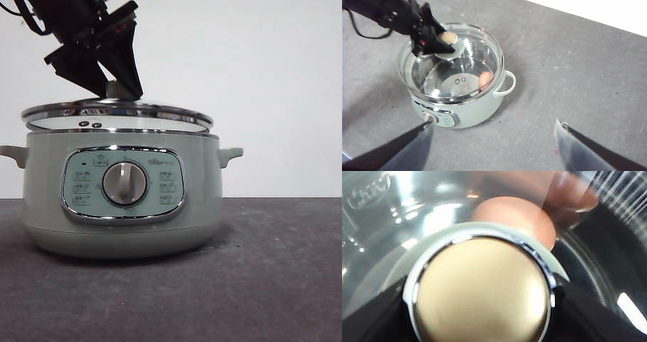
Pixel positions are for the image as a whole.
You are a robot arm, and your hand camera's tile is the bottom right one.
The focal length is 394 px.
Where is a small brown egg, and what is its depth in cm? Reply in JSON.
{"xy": [519, 219], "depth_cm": 21.8}
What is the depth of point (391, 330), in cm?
10.8
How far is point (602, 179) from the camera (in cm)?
22.1
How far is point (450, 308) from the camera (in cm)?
10.6
